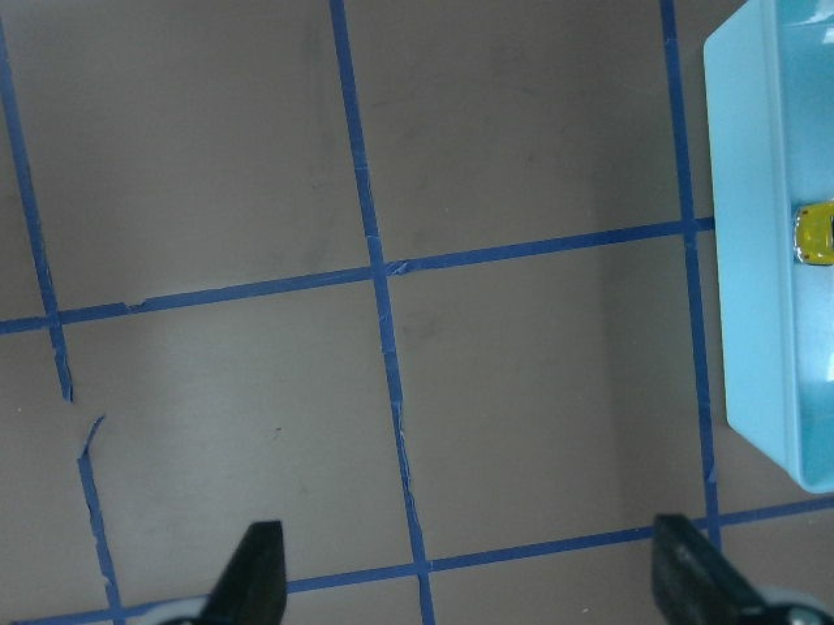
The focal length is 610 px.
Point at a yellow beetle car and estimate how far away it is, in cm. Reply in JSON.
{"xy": [816, 235], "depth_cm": 43.4}
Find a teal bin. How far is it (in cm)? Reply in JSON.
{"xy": [746, 261], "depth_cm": 41.5}
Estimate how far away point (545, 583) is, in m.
0.49
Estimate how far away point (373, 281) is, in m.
0.46
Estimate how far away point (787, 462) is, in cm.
39.4
